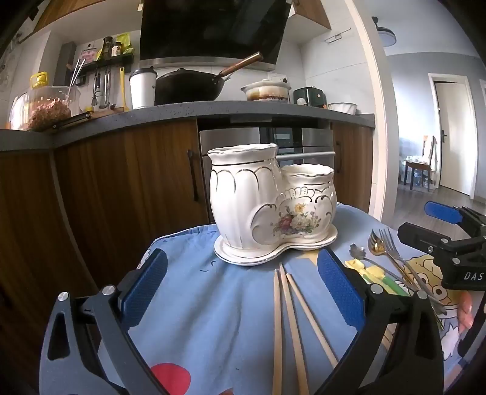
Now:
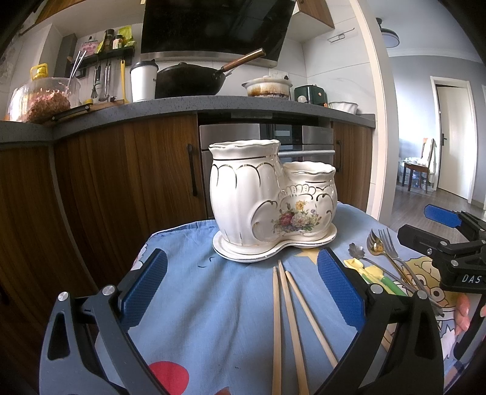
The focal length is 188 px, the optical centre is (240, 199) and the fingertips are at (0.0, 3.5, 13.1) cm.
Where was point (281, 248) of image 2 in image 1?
[281, 251]
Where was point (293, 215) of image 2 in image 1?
[293, 218]
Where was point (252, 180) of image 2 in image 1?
[250, 184]
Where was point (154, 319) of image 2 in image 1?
[155, 321]
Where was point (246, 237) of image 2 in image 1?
[246, 240]
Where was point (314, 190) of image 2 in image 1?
[313, 192]
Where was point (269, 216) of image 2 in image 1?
[268, 220]
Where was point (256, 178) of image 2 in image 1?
[255, 182]
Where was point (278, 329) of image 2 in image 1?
[278, 330]
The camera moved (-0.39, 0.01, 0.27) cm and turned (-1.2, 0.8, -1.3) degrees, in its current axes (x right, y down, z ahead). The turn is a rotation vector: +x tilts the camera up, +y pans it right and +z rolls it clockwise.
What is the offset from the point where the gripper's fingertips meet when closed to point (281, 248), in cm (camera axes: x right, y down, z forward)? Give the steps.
Same point in image 1: (281, 251)
Lens distortion: small
Without the rotation = (281, 251) rotated by (1.2, -0.8, 1.3) degrees = (277, 248)
Parallax in x = 277 - 281 = -4 px, too small to triangulate
Estimated depth ≈ 23.2 cm
Right of the camera ≈ 5.2 cm
Down from the camera ≈ 6.3 cm
From the fingertips = (right, down, depth) - fingertips = (5.2, 6.3, 23.2) - (0.0, 3.5, 13.1) = (5.2, 2.8, 10.1) cm
Would closing now pinch that exact spot? no
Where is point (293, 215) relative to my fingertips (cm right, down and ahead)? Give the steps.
Same point in image 1: (293, 218)
Lens distortion: small
Without the rotation = (293, 218) rotated by (1.2, -0.8, 1.3) degrees = (290, 215)
Parallax in x = 290 - 293 = -3 px, too small to triangulate
Estimated depth ≈ 22.1 cm
Right of the camera ≈ 6.4 cm
Down from the camera ≈ 2.0 cm
From the fingertips = (right, down, depth) - fingertips = (6.4, 2.0, 22.1) - (0.0, 3.5, 13.1) = (6.4, -1.5, 9.0) cm
Would closing now pinch that exact spot? no
